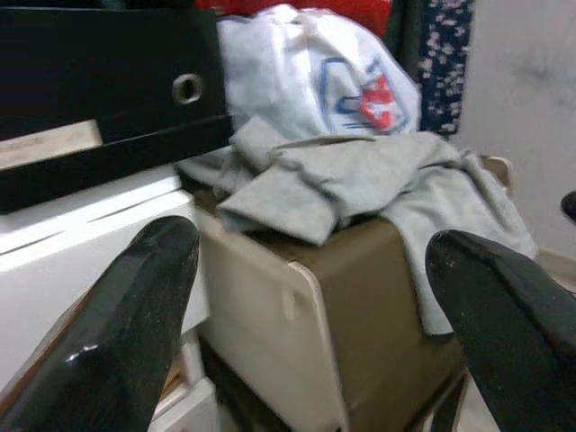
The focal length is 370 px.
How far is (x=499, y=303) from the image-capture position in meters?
0.071

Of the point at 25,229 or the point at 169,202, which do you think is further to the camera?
the point at 169,202

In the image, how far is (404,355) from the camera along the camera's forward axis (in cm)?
34.2

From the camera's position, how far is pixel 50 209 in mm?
271

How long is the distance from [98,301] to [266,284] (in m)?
0.246

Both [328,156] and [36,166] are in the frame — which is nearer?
[36,166]

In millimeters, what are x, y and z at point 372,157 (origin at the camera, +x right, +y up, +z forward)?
(81, 58, 367)

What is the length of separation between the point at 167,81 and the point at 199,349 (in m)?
0.345

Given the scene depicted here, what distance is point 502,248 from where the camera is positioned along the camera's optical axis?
0.080 meters

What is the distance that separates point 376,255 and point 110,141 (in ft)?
0.755

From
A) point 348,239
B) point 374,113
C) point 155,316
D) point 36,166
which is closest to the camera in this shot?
point 155,316

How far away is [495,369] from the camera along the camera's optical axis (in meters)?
0.072

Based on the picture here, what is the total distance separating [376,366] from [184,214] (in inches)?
8.66

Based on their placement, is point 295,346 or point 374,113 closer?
point 295,346

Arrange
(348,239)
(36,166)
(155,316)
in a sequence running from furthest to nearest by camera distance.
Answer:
(348,239), (36,166), (155,316)

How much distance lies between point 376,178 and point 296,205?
0.095 meters

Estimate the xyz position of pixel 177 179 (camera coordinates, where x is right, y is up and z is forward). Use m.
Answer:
(-0.106, 0.033, 0.340)

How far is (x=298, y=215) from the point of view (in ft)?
0.962

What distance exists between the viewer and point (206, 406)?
0.502 metres

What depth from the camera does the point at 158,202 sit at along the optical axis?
330 mm

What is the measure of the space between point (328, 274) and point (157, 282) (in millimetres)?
220

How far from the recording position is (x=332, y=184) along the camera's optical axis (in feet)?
0.998

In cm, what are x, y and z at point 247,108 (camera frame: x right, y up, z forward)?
(-4.8, 11.9, 40.7)
